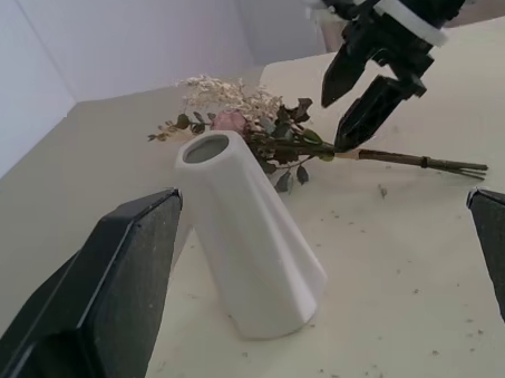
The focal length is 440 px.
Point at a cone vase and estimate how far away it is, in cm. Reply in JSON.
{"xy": [250, 239], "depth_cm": 27.8}
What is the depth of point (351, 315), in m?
0.310
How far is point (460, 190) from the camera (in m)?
0.375
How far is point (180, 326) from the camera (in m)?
0.347
